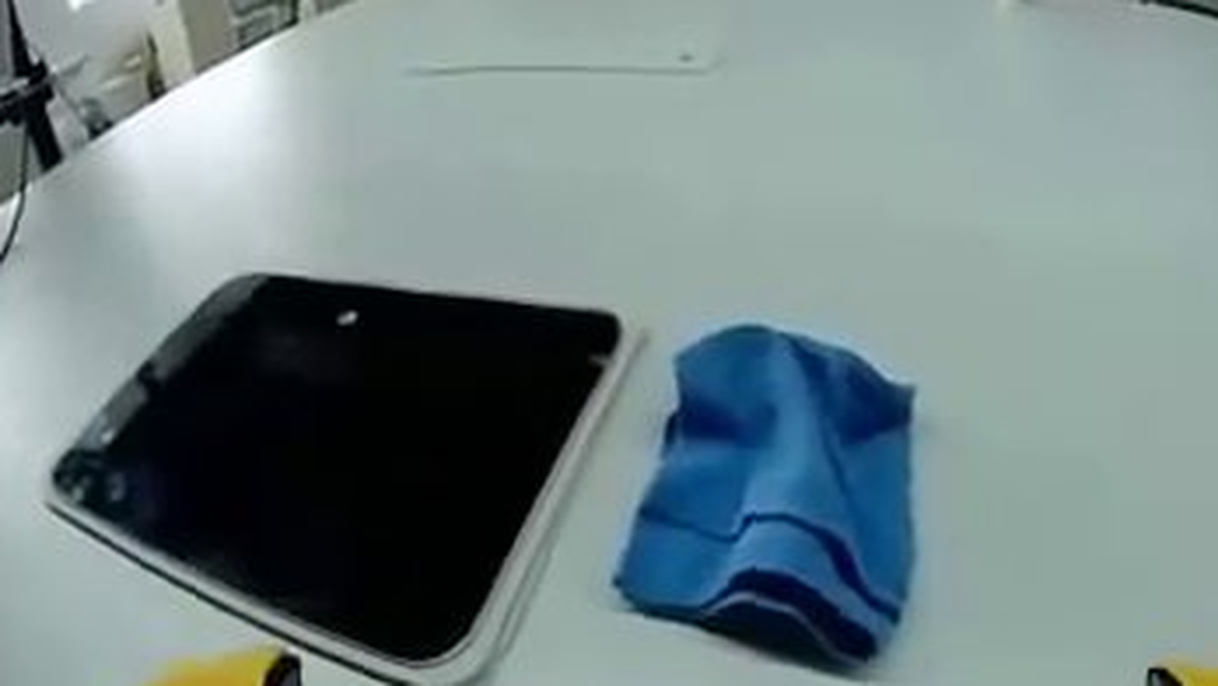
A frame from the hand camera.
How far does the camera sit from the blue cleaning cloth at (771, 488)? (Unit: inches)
Close to 7.6in.
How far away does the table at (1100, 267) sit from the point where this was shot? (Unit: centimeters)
Looks like 30.4cm.
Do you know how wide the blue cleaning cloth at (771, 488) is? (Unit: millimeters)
Looks like 80mm.
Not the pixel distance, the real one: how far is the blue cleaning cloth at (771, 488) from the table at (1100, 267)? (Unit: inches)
Approximately 8.5in.
